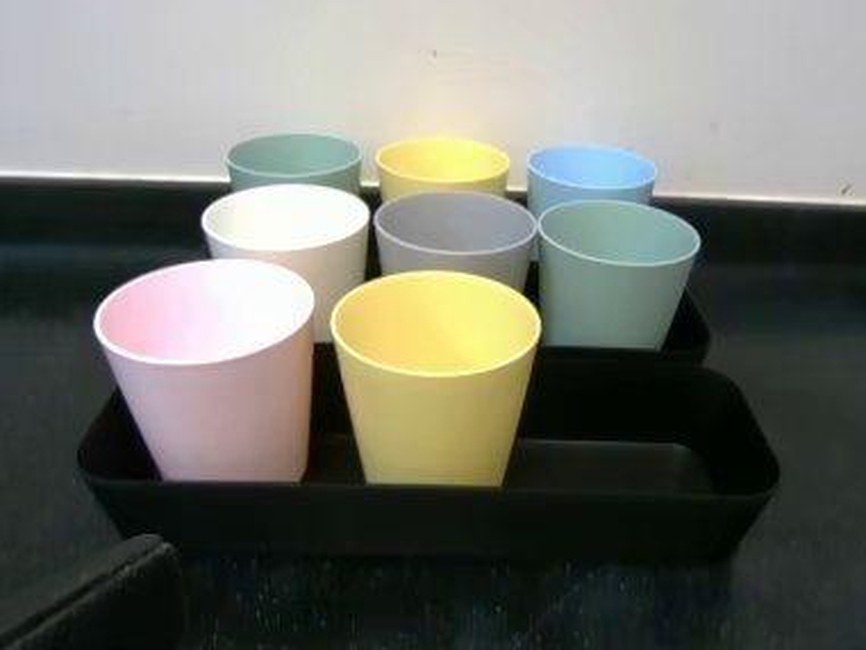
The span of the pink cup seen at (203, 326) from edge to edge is 6.7 centimeters.
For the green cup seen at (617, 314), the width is 6.5 centimeters.
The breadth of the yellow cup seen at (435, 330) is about 6.3 centimeters.
